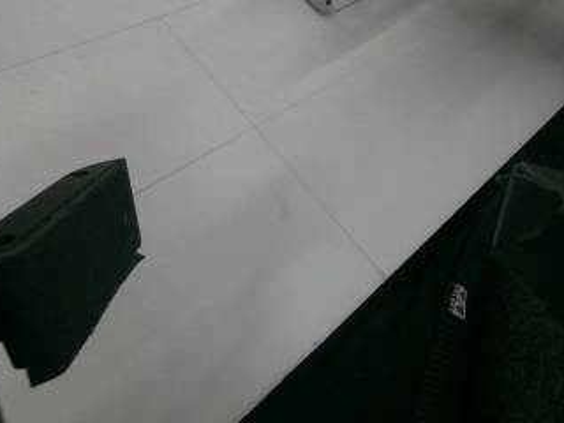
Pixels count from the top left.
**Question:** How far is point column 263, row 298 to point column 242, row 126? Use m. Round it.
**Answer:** 0.09 m

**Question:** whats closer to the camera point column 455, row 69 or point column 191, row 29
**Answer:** point column 191, row 29

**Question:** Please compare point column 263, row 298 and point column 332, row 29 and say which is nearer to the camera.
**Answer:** point column 263, row 298

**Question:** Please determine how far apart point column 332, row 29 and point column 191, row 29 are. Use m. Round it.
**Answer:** 0.09 m

